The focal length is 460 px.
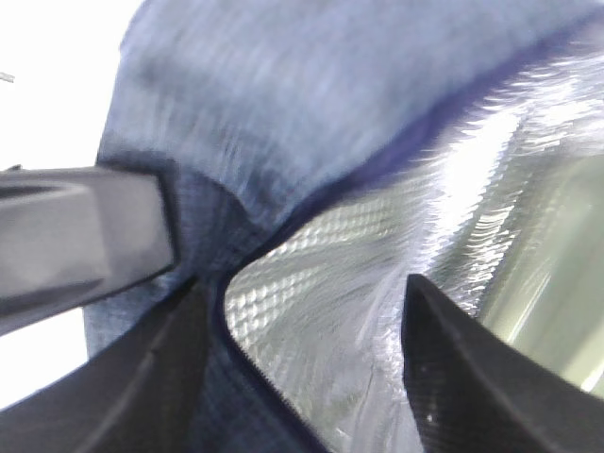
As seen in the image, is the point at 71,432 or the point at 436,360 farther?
the point at 436,360

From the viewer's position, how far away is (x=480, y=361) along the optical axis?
79 millimetres

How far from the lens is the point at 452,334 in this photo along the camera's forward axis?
0.088m

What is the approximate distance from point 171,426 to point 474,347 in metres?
0.059

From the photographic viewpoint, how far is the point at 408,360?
10.6 centimetres

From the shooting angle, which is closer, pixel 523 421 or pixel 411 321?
pixel 523 421

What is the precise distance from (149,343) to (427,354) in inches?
2.17

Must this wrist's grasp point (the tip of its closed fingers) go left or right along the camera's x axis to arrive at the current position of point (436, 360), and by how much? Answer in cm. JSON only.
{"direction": "right", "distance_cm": 2.7}

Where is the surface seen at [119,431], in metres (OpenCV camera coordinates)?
(-0.025, 0.030, 0.063)

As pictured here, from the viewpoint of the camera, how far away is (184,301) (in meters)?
0.100

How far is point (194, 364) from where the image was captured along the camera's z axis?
10.4 centimetres

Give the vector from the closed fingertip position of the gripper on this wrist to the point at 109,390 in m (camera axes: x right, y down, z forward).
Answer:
(-0.028, 0.002, -0.051)

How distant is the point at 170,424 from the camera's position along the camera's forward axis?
0.291ft

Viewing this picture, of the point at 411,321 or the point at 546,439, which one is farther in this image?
the point at 411,321

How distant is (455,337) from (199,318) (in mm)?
56

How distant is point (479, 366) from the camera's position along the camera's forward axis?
3.04 inches

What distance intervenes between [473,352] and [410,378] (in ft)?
0.090

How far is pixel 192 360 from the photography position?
10.2 cm

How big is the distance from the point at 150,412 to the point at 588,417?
66mm

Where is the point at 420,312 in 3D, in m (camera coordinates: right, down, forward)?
(0.024, 0.021, 0.096)

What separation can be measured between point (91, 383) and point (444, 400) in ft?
0.201

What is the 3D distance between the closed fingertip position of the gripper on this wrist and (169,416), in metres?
0.043

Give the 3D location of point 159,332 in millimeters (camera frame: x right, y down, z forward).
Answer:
(-27, 23, 88)

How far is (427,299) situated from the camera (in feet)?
0.340
